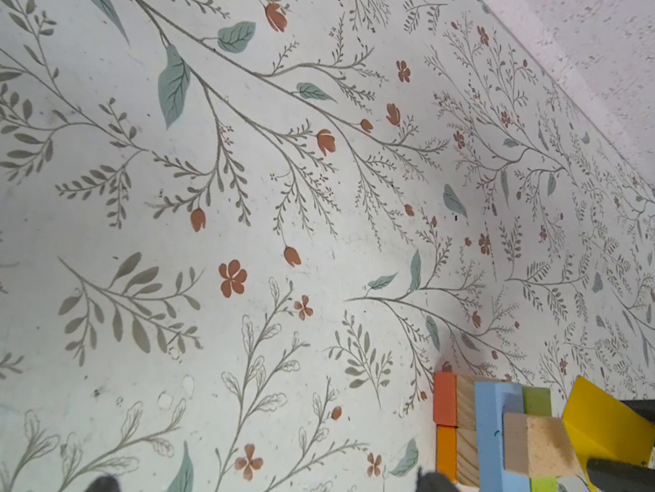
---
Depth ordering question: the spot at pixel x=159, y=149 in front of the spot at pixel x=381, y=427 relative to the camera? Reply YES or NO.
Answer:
YES
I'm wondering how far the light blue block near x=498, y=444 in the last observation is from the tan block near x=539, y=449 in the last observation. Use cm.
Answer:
2.1
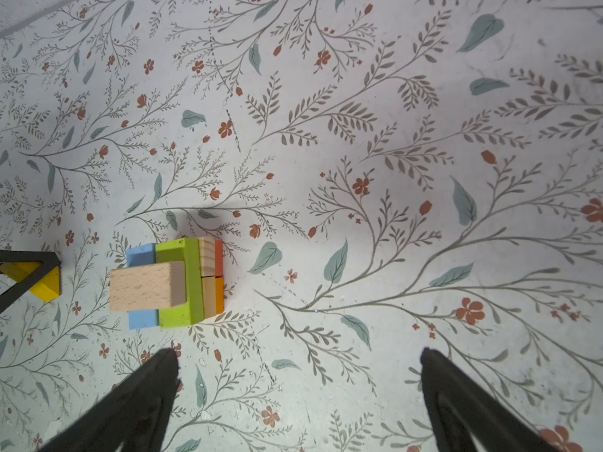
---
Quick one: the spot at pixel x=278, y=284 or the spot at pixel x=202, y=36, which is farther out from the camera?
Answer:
spot at pixel x=202, y=36
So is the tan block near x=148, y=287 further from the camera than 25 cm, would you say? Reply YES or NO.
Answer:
NO
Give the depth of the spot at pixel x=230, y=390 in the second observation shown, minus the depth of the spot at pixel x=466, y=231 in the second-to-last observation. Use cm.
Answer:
-15.0
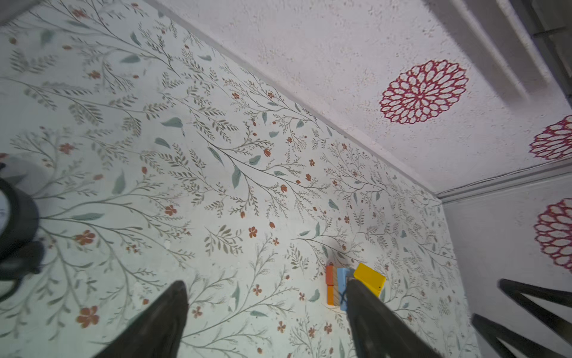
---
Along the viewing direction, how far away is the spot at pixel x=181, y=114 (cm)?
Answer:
34.0
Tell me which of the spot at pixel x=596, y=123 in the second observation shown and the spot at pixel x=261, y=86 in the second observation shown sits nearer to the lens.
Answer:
spot at pixel x=596, y=123 in the second observation shown
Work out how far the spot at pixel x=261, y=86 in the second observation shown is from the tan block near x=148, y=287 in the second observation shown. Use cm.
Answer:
18.8
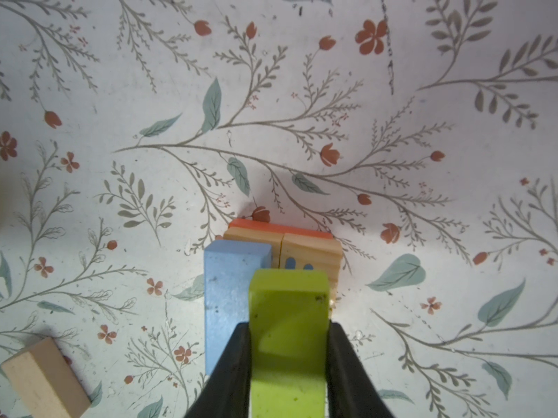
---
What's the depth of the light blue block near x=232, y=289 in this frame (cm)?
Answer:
10.6
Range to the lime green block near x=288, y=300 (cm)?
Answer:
8.4
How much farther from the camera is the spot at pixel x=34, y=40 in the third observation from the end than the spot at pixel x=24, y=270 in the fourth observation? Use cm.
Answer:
20.6
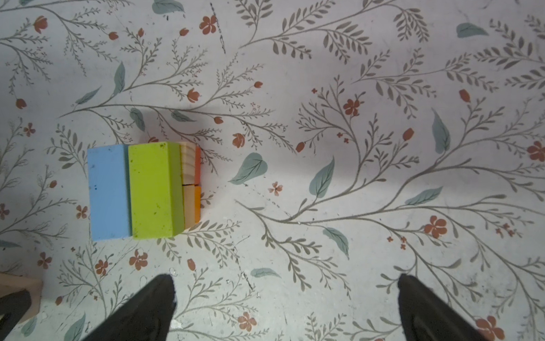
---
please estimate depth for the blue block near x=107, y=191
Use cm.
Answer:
16.9
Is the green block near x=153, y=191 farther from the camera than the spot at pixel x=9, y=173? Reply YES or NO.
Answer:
NO
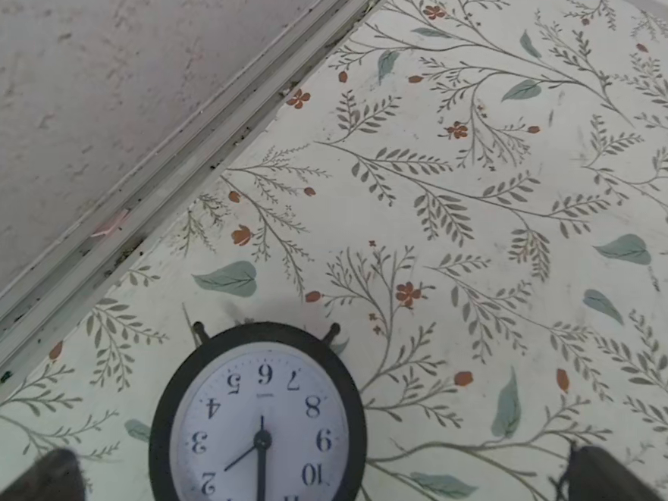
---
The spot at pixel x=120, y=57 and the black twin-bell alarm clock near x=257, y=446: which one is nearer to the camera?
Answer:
black twin-bell alarm clock near x=257, y=446
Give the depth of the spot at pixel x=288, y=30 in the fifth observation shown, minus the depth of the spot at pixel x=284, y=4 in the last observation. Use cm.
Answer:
-20.9
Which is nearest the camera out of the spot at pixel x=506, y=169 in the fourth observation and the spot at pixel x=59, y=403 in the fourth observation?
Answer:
spot at pixel x=506, y=169 in the fourth observation
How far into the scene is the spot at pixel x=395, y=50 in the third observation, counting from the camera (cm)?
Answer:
42.0
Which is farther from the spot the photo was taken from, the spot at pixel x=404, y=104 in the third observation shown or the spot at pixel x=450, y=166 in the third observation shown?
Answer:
spot at pixel x=450, y=166 in the third observation shown
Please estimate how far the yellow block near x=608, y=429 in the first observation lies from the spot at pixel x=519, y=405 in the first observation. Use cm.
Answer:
4.8
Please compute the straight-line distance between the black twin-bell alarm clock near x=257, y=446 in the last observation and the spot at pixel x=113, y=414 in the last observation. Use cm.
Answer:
7.9
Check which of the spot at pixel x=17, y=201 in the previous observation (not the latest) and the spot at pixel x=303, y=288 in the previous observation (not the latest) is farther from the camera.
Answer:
spot at pixel x=17, y=201 in the previous observation (not the latest)
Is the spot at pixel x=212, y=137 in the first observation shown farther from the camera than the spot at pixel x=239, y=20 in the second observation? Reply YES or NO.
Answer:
NO
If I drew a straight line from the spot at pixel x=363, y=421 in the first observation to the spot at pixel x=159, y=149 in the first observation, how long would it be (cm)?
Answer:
17.5
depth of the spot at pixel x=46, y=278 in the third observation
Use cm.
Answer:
20.2
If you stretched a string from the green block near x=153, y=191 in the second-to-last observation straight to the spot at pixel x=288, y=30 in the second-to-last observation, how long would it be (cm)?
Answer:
15.8
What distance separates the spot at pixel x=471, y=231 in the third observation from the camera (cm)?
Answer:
68.3
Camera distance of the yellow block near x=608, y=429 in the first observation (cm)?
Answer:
24.4
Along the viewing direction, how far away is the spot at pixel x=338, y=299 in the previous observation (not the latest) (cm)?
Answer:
18.5
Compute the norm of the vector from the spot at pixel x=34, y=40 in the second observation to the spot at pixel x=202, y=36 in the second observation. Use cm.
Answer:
33.6
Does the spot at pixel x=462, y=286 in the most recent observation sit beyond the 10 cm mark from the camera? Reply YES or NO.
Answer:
YES
